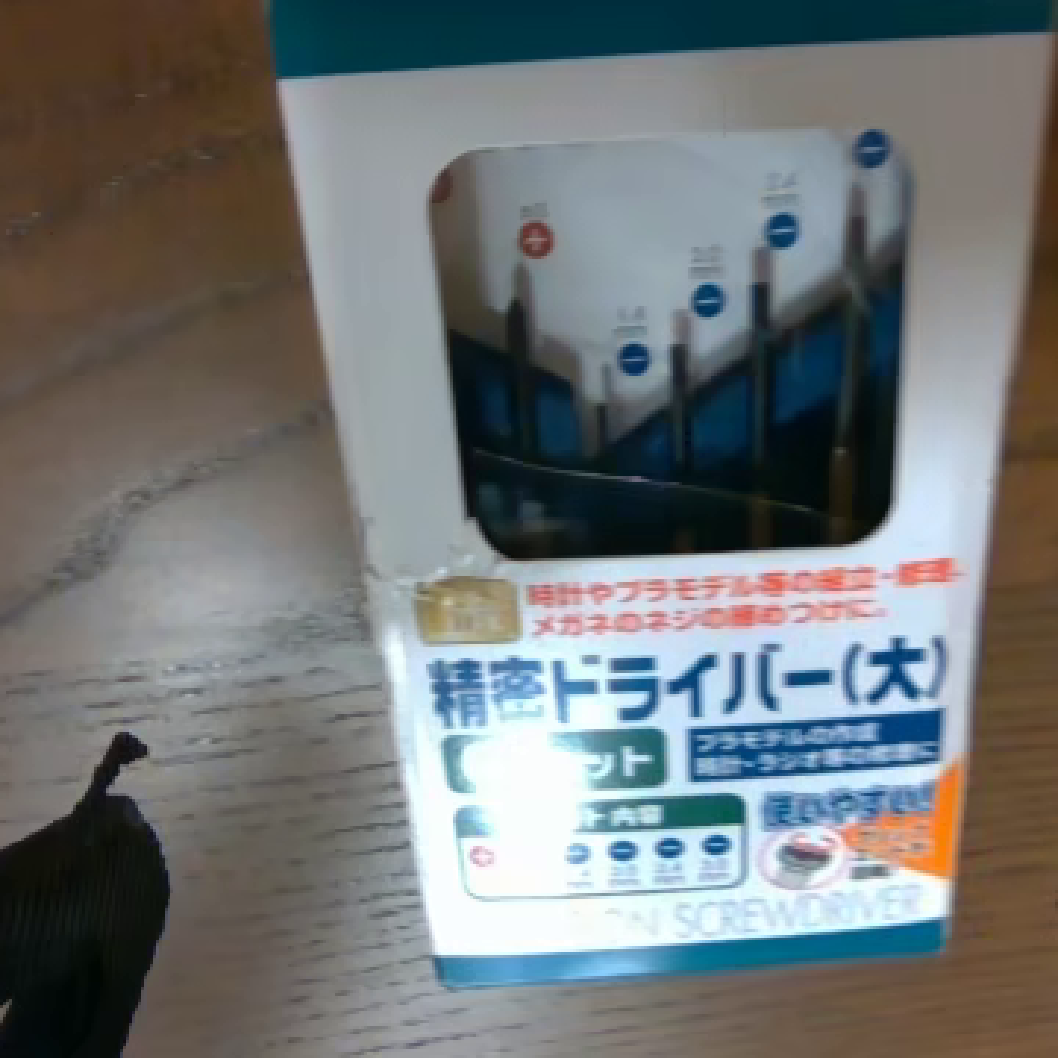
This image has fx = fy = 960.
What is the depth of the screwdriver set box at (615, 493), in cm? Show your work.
Actual size ≈ 7.3 cm
Edges: (354, 493), (991, 493)
Size in pixels = 991 - 354 = 637 px
Depth = focal length · actual size / size in pixels = 960 · 7.3 / 637 = 11.0 cm
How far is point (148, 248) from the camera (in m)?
0.117
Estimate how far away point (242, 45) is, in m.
0.109
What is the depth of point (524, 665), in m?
0.117
